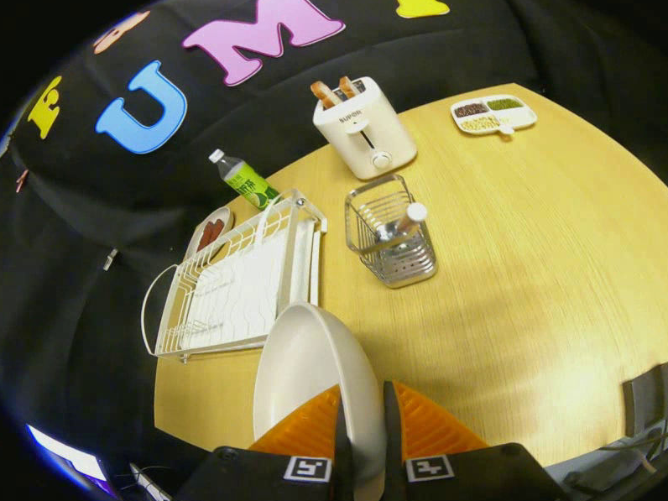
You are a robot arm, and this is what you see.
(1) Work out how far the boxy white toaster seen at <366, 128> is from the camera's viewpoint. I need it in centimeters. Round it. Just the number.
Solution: 37
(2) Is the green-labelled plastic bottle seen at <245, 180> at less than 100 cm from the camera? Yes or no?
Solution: Yes
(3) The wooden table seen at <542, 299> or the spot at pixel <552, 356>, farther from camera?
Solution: wooden table seen at <542, 299>
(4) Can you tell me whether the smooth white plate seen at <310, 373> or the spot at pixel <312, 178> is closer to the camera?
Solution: smooth white plate seen at <310, 373>
